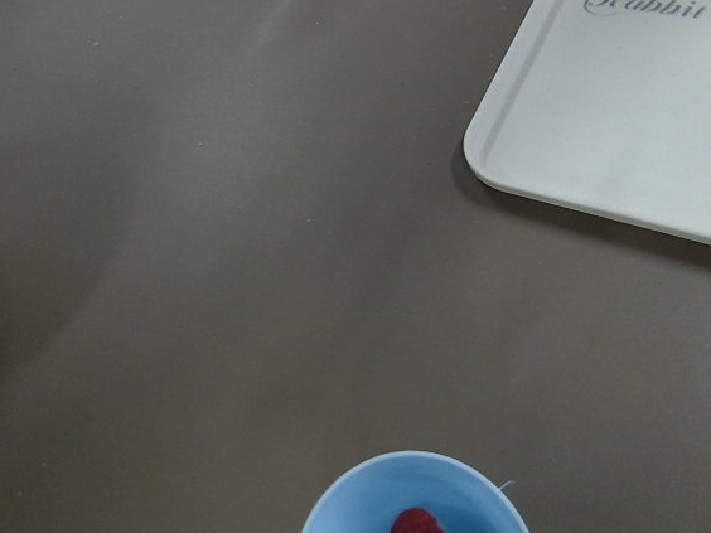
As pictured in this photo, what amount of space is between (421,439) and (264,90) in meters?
0.274

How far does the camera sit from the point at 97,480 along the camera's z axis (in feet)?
1.016

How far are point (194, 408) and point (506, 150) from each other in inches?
9.08

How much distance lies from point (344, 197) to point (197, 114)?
0.146 meters

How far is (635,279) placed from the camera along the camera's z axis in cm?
29.1

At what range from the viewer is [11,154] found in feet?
1.497

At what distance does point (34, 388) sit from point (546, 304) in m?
0.294

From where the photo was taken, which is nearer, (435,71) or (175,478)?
(175,478)

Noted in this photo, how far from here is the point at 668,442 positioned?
0.831 feet

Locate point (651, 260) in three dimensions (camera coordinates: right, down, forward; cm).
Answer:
(15.1, -0.3, 29.4)

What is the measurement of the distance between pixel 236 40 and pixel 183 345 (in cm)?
25.5

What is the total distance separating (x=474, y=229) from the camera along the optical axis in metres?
0.327

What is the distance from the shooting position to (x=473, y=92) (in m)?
0.376

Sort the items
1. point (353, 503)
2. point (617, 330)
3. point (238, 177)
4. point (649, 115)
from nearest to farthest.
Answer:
point (353, 503)
point (617, 330)
point (649, 115)
point (238, 177)

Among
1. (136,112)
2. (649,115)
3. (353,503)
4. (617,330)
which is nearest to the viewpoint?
(353,503)

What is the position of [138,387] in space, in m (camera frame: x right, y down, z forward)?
(-0.121, 0.068, 0.330)

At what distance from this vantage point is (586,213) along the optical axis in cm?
31.5

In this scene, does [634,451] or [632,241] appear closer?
[634,451]

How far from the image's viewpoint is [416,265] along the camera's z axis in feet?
1.066

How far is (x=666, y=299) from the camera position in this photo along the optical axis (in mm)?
283

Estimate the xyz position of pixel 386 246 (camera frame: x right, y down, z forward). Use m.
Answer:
(0.018, -0.012, 0.336)

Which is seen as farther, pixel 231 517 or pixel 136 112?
pixel 136 112

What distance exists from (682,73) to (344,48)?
224 mm
